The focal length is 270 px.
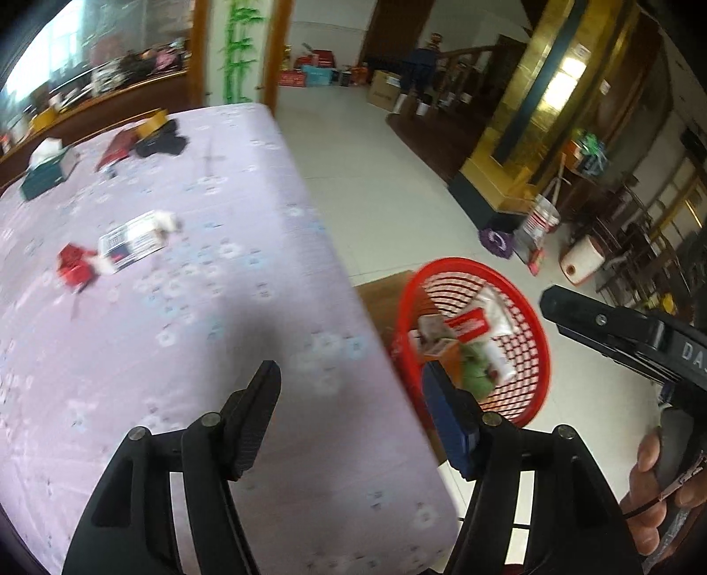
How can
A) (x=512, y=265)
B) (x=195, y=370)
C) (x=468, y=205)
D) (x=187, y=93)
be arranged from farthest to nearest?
(x=468, y=205) → (x=512, y=265) → (x=187, y=93) → (x=195, y=370)

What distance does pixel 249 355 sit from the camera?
0.717ft

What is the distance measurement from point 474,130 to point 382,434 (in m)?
2.776

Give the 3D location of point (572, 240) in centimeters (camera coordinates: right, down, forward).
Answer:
(247.3, -59.7, 225.8)

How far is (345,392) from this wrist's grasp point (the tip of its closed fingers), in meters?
0.097

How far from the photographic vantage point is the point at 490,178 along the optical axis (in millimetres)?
1553

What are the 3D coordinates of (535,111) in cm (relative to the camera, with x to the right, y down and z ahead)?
(108.8, -108.0, 105.5)

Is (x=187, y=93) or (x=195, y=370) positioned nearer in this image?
(x=195, y=370)

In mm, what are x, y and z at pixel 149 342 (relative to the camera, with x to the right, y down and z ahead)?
(-190, 45, 200)

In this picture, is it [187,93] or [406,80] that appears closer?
[187,93]

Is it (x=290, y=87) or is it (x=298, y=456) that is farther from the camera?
(x=290, y=87)

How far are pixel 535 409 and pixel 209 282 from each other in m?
0.363

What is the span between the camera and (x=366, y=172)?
5.926ft

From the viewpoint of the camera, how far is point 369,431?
0.200 meters

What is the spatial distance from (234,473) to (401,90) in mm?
3431

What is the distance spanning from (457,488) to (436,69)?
3.161 m

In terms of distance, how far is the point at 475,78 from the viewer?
2046 mm

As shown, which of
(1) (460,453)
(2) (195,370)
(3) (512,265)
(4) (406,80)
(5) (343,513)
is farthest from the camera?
(4) (406,80)

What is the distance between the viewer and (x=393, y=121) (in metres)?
2.501

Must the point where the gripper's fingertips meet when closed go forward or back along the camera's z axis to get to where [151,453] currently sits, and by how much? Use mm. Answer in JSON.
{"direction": "back", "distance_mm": 75}

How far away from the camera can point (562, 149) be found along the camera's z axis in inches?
47.04

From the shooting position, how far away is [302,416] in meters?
0.198

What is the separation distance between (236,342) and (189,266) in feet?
0.351

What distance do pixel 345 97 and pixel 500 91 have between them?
6.231 feet

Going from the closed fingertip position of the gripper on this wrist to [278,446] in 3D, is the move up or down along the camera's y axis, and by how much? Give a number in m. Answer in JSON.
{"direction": "down", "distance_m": 0.083}

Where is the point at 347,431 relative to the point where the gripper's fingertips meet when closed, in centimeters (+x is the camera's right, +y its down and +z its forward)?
(-0.3, 7.4, 6.7)

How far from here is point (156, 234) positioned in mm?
237
